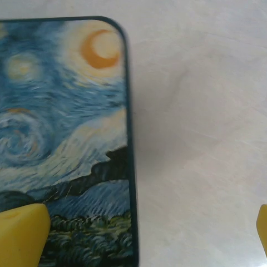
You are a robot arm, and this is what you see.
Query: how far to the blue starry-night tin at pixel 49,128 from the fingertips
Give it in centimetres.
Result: 5.8 centimetres.
